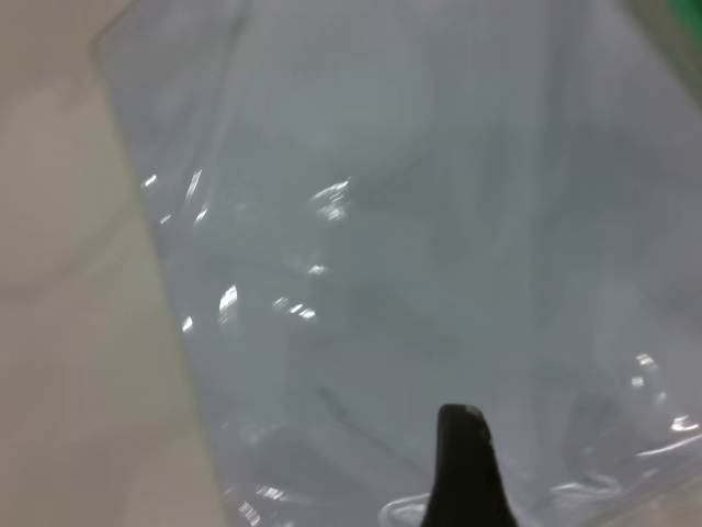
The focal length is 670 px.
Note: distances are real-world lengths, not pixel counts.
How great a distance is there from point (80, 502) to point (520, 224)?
23.5 centimetres

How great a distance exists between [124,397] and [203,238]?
83 mm

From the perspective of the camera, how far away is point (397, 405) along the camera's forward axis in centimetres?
23.9

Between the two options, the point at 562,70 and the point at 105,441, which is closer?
the point at 562,70

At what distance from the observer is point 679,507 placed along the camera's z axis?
19.1 cm

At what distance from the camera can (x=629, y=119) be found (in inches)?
8.51

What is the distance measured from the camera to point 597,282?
0.698 ft

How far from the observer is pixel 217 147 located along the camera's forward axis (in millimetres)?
303

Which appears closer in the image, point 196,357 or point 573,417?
point 573,417

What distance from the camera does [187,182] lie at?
0.31 metres

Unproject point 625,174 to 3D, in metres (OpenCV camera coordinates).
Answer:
(0.089, -0.030, 0.214)

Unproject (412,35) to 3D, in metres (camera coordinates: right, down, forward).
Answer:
(0.027, -0.091, 0.262)

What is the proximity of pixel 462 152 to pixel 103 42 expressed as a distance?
0.22 m

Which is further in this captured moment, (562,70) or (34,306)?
(34,306)

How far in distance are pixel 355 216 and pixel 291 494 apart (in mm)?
110

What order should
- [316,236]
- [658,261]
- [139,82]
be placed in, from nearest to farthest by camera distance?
[658,261] < [316,236] < [139,82]

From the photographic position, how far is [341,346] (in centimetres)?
25.5

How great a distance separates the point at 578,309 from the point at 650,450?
4.6 cm

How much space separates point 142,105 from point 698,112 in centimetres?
24.6

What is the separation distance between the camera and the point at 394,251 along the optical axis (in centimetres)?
25.0

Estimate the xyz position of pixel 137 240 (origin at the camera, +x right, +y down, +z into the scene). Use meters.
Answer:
(-0.099, -0.013, 0.319)

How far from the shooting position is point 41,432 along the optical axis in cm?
33.3

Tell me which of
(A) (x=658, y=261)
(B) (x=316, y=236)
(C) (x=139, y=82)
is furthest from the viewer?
(C) (x=139, y=82)
